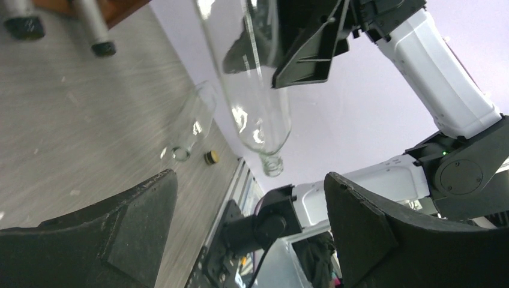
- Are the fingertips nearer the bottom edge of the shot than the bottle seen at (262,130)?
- Yes.
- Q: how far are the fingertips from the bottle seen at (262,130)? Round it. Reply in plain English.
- Looks like 14 cm.
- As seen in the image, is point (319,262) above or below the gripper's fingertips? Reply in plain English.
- In the image, point (319,262) is below the gripper's fingertips.
